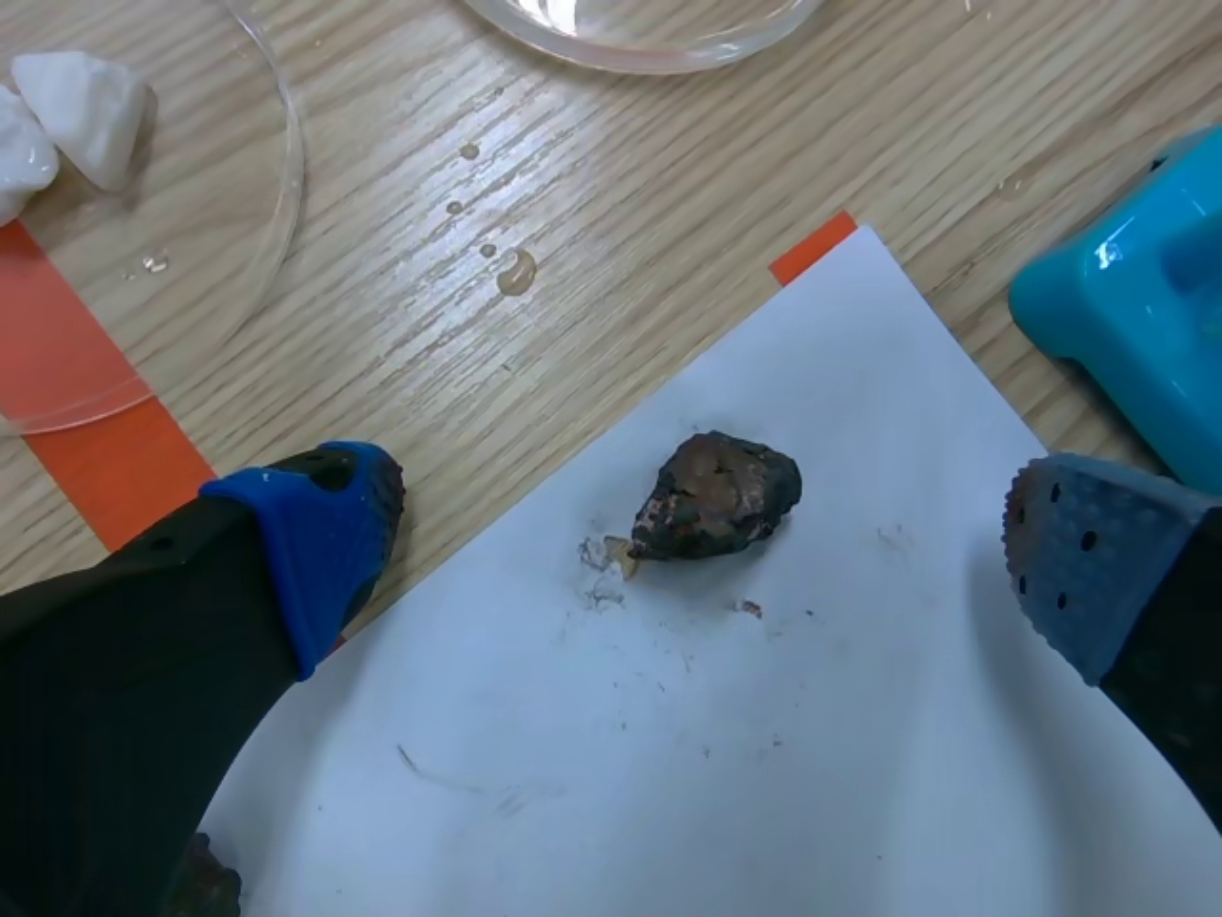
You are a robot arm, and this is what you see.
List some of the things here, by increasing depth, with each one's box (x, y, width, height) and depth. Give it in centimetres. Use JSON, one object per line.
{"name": "dark brown rock", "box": [628, 432, 174, 128], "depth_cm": 10.8}
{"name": "white stone", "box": [11, 52, 138, 139], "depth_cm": 11.8}
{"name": "orange tape strip", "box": [0, 224, 214, 326], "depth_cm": 11.9}
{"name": "teal plastic object", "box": [1010, 128, 212, 367], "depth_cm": 12.4}
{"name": "white paper sheet", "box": [204, 231, 1018, 686], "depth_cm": 12.4}
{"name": "clear petri dish", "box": [0, 0, 304, 434], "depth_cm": 12.5}
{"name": "orange tape strip", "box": [769, 212, 88, 75], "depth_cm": 13.6}

